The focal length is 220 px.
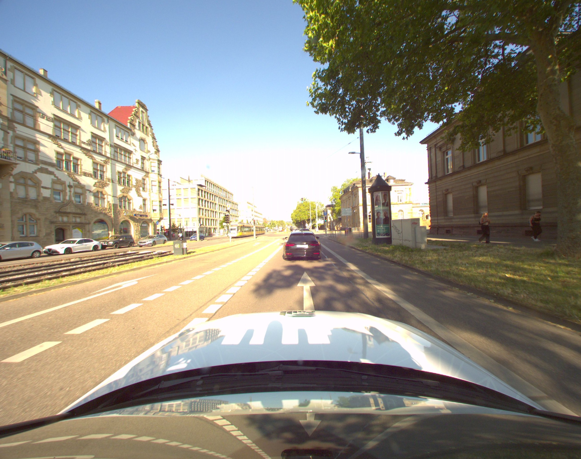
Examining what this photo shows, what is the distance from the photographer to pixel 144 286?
6066mm

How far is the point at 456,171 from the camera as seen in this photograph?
18.4 meters

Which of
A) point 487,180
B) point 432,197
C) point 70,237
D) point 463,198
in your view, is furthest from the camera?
point 70,237

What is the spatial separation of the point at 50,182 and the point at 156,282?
28.7 meters

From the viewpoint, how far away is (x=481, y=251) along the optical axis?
29.4 feet

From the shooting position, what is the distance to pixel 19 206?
2071cm

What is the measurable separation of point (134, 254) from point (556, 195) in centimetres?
2280

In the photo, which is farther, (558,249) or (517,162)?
(517,162)

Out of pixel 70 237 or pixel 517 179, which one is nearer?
pixel 517 179

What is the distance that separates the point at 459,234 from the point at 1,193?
4021 centimetres

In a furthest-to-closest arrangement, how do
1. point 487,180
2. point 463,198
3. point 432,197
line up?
point 432,197 > point 463,198 > point 487,180

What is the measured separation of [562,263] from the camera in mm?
5886

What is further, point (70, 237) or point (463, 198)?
point (70, 237)

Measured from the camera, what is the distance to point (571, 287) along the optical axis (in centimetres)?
428

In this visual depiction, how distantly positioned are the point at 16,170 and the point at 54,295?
26520 millimetres

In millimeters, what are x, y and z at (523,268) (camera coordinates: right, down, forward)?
(6076, 1062, 5765)

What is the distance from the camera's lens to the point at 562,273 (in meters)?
5.11

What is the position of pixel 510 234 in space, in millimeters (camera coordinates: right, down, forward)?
(14051, 396, 14148)

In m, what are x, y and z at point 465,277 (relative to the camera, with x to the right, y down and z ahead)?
(4.41, 1.26, 5.61)

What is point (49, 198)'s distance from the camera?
76.3 feet

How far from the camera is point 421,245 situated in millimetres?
11302

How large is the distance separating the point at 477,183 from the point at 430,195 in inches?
232

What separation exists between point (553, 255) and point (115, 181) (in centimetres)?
4309
